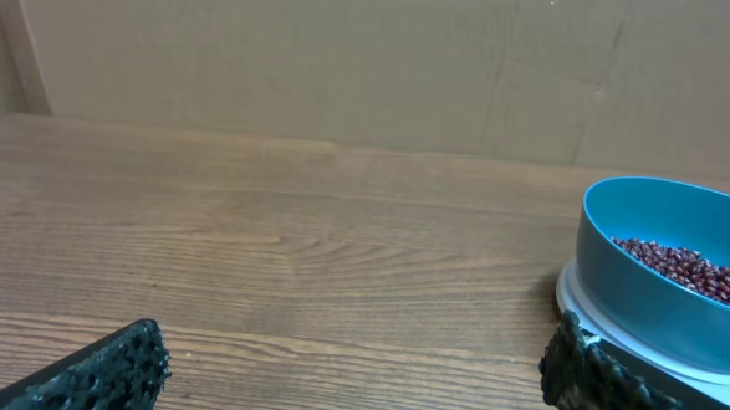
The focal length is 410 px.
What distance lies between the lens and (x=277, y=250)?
1.266ft

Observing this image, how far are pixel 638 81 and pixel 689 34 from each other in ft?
0.252

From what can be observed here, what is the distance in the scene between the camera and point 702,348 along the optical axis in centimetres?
23.5

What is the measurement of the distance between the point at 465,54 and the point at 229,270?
417 millimetres

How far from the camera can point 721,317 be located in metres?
0.218

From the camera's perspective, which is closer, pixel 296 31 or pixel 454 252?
pixel 454 252

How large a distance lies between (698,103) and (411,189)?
442mm

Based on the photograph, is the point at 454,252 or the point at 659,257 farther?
the point at 454,252

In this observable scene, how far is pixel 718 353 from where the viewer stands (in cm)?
23.2

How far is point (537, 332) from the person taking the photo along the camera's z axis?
0.324m

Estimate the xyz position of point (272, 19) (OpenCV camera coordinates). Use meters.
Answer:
(-0.124, -0.250, 0.537)

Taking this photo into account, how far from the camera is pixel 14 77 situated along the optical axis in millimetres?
591

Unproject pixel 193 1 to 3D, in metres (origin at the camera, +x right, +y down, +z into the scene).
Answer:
(-0.228, -0.270, 0.529)

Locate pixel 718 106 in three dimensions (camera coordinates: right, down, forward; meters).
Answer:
(0.506, -0.142, 0.572)

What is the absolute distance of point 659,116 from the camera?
22.94 inches

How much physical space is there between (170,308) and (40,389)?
0.905 ft

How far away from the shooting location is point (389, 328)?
315 millimetres

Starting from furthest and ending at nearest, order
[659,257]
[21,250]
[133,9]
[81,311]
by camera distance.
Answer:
[133,9] > [21,250] > [659,257] > [81,311]

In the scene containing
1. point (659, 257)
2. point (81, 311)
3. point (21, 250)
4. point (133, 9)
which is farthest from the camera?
point (133, 9)

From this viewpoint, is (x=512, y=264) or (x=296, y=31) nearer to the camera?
(x=512, y=264)

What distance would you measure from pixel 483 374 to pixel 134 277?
288mm

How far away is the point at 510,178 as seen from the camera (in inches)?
22.14

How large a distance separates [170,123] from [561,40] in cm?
57.6
